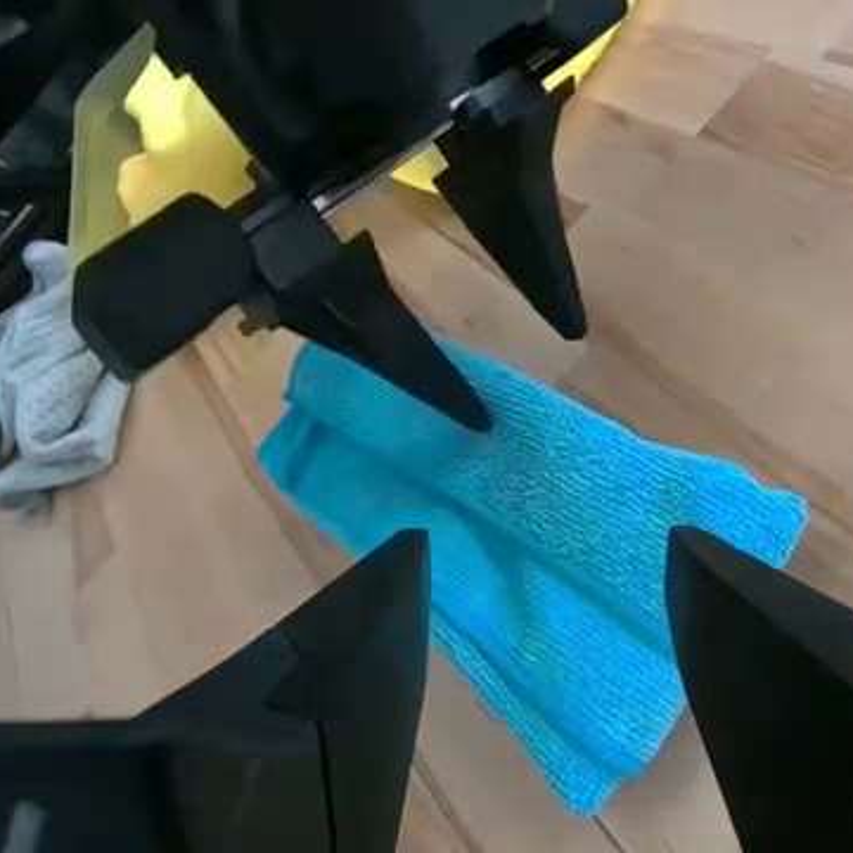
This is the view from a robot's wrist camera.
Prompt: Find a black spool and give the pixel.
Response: No black spool in view

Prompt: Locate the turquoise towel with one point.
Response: x=541, y=534

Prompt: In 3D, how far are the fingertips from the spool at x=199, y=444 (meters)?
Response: Not in the image

